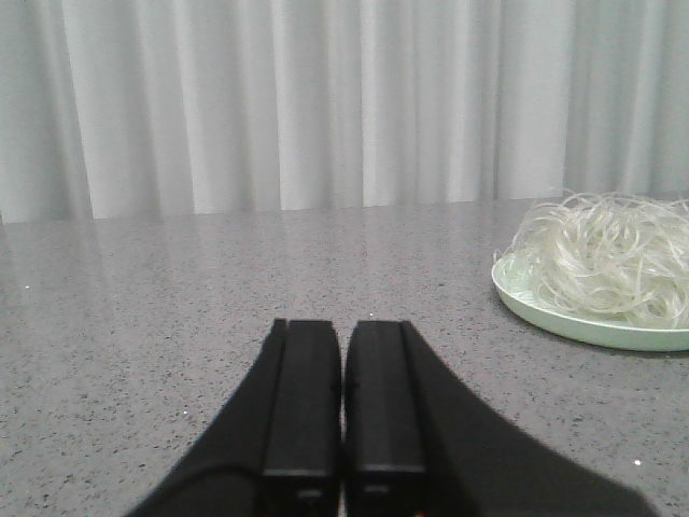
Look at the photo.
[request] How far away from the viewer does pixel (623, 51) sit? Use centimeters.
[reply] Roughly 76.8 cm
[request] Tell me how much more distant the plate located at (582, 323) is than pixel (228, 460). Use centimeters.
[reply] Roughly 27.5 cm
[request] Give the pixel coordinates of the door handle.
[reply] Not found
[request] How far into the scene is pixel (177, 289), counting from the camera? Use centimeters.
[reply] Roughly 50.4 cm
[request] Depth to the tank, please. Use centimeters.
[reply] Not found
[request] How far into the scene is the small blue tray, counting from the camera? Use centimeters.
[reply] Not in view
